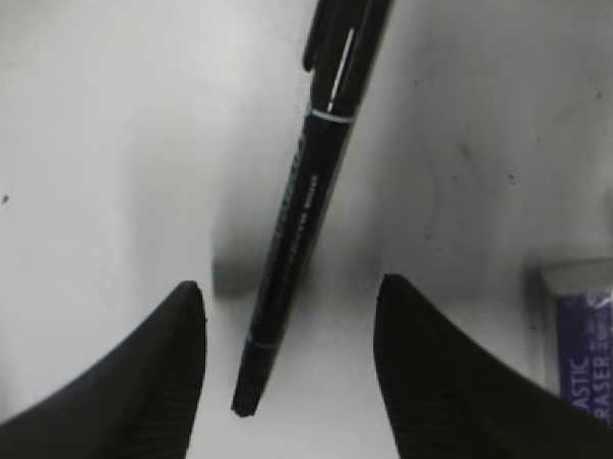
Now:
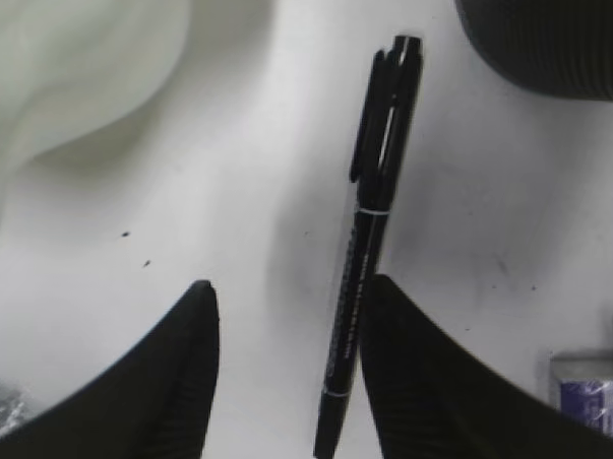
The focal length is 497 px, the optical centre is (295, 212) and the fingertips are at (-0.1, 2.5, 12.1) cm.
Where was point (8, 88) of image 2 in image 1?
out of view
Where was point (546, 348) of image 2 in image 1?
[533, 254]
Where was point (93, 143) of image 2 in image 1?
out of view
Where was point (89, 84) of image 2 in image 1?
out of view
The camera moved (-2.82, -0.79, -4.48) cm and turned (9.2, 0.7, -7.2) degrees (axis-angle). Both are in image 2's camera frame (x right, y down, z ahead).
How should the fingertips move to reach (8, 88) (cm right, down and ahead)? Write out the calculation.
Match in image 1: out of view, so can't triangulate
Depth by eye ~ 16.8 cm
Right of the camera = (x - centre x) * depth / focal length = (8 - 295) * 16.8 / 497 = -9.7 cm
Down from the camera = (y - centre y) * depth / focal length = (88 - 212) * 16.8 / 497 = -4.2 cm
Offset = (right, down, depth) - fingertips = (-9.7, -4.2, 16.8) - (-0.1, 2.5, 12.1) = (-9.6, -6.7, 4.7) cm
If I closed now, would that point be between the fingertips? no
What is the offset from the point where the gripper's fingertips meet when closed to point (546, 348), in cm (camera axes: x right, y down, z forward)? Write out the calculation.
Match in image 1: (533, 254)
Lens distortion: small
With the camera's turn undone = (533, 254) rotated by (-9.2, -0.7, 7.2) degrees = (521, 366)
Shift in x = 521 - 546 = -25 px
Pixels from centre = 521 - 295 = 226 px
Depth = (focal length * move right - pixels from centre * move ahead) / shift = (497 * (-2.82) - 226 * (-4.48)) / (-25) = (-1401.54 - (-1012.48)) / (-25) = -389.06 / (-25) = 15.6 cm
Right of the camera = (x - centre x) * depth / focal length = (546 - 295) * 15.6 / 497 = 7.9 cm
Down from the camera = (y - centre y) * depth / focal length = (348 - 212) * 15.6 / 497 = 4.3 cm
Offset = (right, down, depth) - fingertips = (7.9, 4.3, 15.6) - (-0.1, 2.5, 12.1) = (8.0, 1.8, 3.5) cm
If I closed now, would that point be between the fingertips? no
